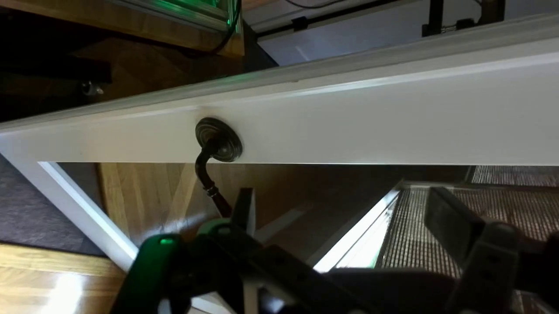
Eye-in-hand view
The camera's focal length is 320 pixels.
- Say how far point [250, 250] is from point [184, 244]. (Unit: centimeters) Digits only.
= 2.6
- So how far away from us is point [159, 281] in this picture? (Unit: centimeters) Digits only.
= 9.0
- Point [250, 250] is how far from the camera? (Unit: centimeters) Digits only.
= 10.0
